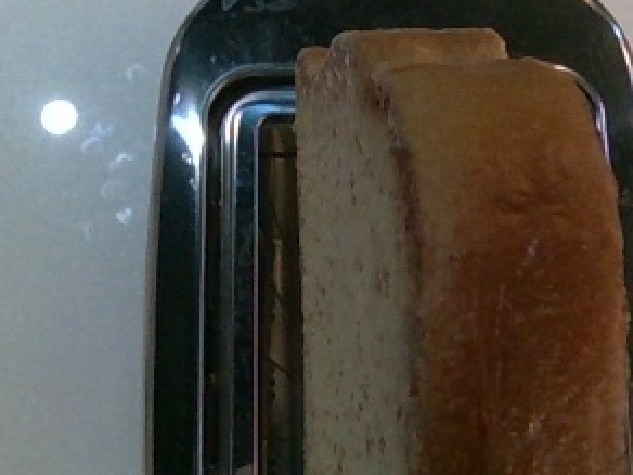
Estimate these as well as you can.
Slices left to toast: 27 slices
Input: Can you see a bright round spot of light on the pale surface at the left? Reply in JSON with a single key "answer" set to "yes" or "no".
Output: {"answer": "yes"}
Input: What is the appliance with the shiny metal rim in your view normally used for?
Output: It is normally used for toasting slices of bread.
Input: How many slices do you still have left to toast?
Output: 27 slices
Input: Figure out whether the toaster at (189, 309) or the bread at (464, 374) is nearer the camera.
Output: Pretty sure it's the bread.
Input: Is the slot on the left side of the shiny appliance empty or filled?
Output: It looks empty
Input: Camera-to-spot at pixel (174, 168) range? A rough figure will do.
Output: 0.27 m, roughly.
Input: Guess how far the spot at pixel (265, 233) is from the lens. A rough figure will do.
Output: The spot at pixel (265, 233) sits about 0.27 m away.
